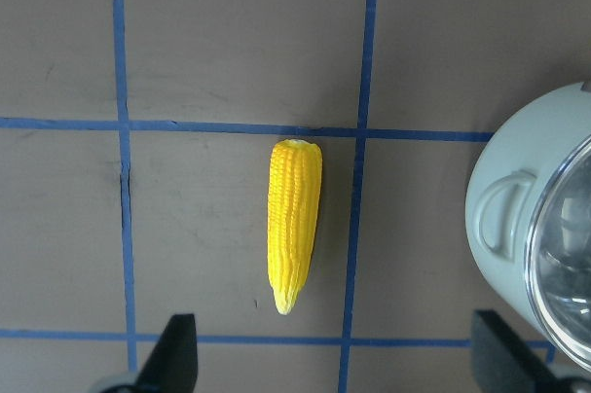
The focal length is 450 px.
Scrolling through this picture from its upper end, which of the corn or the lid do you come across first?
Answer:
the corn
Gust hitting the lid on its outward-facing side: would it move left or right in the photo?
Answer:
left
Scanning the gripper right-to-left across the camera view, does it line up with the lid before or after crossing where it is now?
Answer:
before
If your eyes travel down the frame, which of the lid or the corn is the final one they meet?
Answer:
the lid
